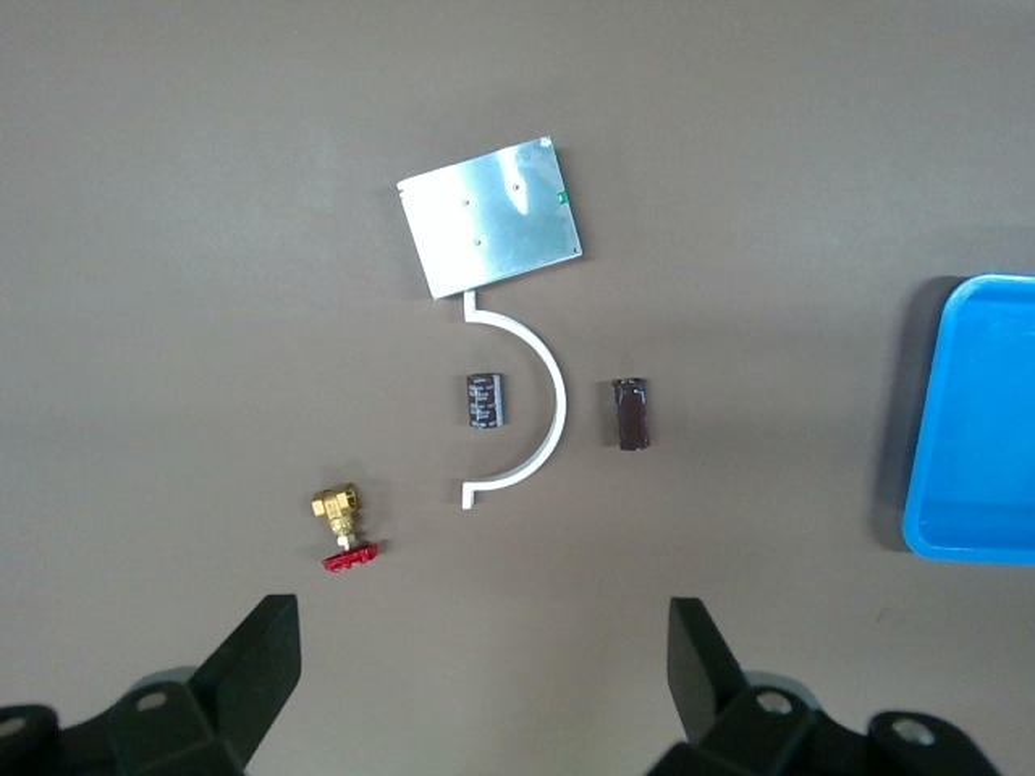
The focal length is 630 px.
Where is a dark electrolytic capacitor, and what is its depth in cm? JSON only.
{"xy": [631, 388], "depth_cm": 55.4}
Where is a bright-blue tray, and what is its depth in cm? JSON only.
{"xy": [972, 485], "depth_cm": 59.4}
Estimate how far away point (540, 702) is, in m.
0.646
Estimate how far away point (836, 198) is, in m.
0.546
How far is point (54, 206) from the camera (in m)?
0.549
